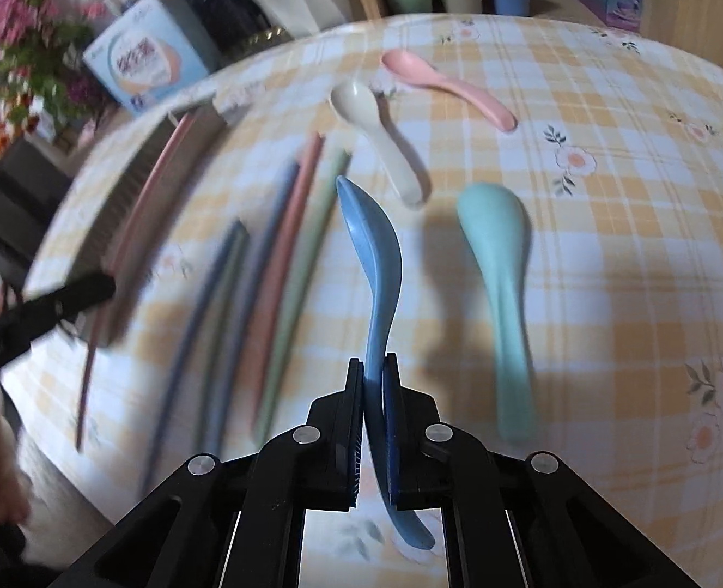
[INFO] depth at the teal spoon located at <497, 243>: 15.7 cm
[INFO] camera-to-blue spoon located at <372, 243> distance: 11.6 cm
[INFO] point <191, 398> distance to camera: 18.8 cm
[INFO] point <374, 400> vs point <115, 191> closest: Point <374, 400>
